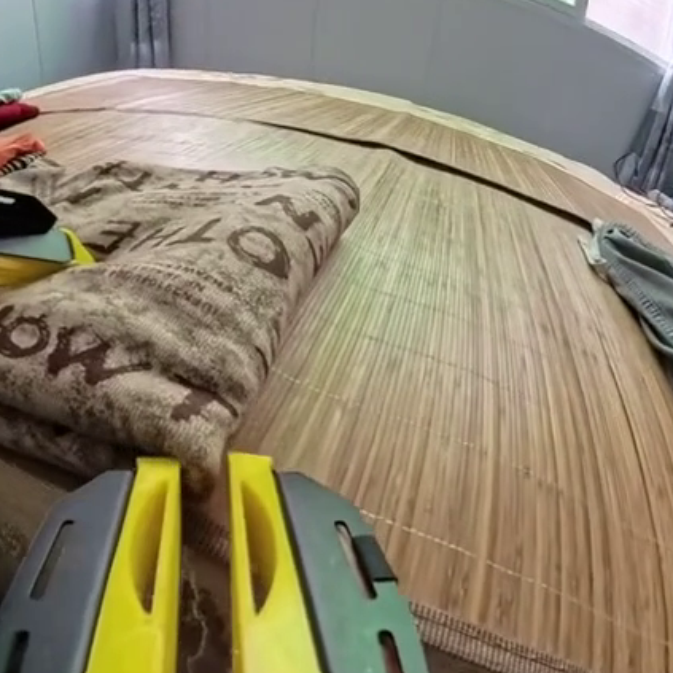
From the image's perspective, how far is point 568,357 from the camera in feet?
1.166

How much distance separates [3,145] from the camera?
514mm

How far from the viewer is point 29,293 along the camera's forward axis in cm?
18.0

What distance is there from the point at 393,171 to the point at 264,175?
0.332 metres

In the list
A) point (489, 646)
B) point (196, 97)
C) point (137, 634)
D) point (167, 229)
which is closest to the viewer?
point (137, 634)

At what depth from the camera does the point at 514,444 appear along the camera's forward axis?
0.251 m

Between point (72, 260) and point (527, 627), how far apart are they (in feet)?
0.940

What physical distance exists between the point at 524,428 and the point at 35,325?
0.269m

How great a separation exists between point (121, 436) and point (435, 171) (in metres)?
0.700

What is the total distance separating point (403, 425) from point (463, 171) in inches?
25.89

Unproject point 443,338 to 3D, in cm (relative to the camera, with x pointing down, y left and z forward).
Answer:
(-0.1, -7.4, 31.9)

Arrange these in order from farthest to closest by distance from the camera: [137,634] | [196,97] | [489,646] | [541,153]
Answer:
[541,153] > [196,97] > [489,646] > [137,634]

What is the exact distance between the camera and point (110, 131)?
0.671 meters

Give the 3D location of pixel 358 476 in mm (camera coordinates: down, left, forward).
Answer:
(64, -12, 203)

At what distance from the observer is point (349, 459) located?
21.1 centimetres

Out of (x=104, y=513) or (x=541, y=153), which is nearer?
(x=104, y=513)

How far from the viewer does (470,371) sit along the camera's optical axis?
29.5 cm

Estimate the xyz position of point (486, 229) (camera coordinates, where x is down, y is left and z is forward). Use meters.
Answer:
(-0.136, -0.184, 0.553)

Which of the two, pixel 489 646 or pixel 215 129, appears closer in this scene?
pixel 489 646

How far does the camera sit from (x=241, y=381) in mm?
173

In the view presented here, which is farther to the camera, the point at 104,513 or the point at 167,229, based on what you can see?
the point at 167,229

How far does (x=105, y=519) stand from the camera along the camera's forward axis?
7.9 cm

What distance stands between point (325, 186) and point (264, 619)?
338mm
